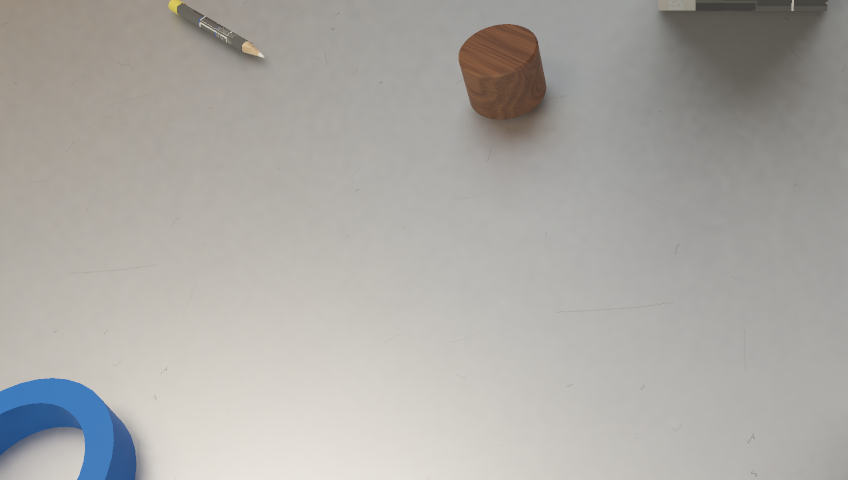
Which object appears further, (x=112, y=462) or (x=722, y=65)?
(x=722, y=65)

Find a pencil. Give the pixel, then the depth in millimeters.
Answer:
(214, 28), 704 millimeters

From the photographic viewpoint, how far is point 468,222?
540 mm

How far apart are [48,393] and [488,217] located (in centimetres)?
24.5

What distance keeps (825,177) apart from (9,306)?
1.512ft

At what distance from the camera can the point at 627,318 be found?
0.475 meters

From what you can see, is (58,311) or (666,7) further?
(666,7)

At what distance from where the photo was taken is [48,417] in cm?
50.9

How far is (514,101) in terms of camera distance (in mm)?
574

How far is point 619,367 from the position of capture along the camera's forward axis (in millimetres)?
459

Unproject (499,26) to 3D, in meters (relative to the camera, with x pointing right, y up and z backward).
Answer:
(0.045, 0.127, -0.587)

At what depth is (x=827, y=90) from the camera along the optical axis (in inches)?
21.22

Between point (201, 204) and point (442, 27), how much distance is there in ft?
0.649

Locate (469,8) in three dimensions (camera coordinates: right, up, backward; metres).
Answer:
(0.031, 0.155, -0.663)

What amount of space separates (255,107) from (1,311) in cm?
20.1

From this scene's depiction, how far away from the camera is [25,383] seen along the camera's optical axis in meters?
0.509

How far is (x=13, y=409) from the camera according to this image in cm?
50.0

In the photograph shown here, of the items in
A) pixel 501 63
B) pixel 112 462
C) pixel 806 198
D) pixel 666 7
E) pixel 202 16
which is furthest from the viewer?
pixel 202 16
